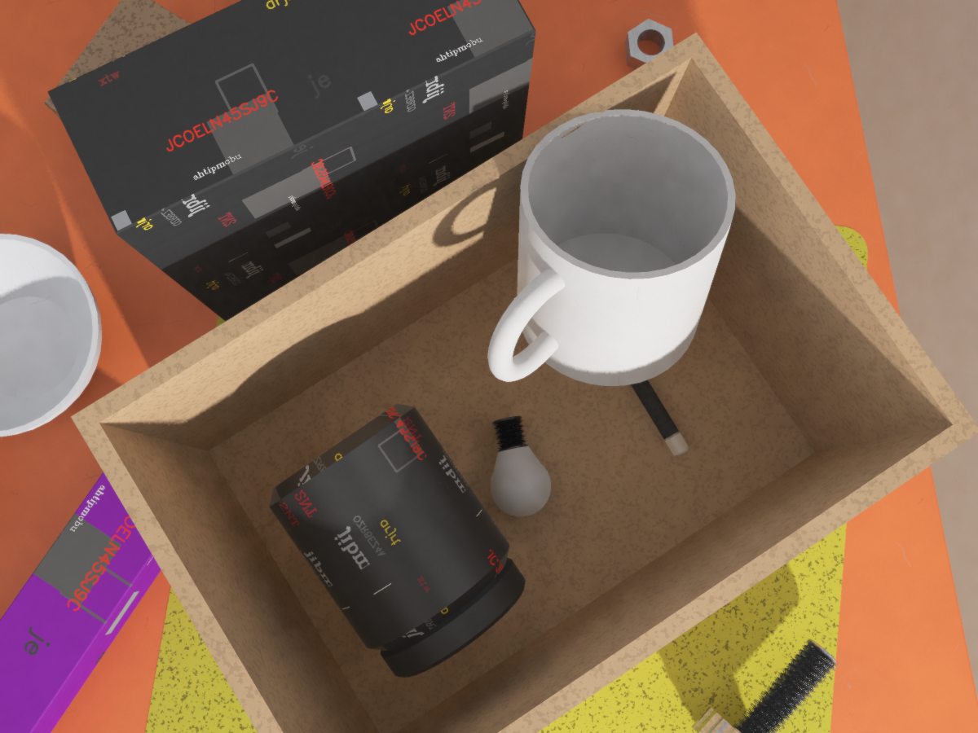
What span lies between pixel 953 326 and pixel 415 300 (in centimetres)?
80.3

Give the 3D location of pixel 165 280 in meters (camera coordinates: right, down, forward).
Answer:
(-0.185, -0.049, 0.585)

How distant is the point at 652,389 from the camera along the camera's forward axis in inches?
22.38

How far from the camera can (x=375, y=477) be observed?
440 millimetres

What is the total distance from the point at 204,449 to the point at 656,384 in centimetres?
25.3

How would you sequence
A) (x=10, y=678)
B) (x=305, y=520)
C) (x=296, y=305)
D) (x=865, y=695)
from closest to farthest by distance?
(x=296, y=305), (x=305, y=520), (x=10, y=678), (x=865, y=695)

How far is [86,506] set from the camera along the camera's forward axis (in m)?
0.53

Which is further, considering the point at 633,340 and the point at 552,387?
the point at 552,387

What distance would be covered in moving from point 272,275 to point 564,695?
0.25 metres

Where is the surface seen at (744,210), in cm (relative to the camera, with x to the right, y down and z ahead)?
(11.7, -7.2, 47.0)

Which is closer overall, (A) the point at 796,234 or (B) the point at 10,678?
(A) the point at 796,234

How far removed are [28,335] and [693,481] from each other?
1.253 ft

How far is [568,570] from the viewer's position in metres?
0.56

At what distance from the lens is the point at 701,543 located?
0.52 metres

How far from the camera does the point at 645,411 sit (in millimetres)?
575

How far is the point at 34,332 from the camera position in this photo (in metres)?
0.58

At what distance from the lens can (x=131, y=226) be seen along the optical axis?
37.4 cm
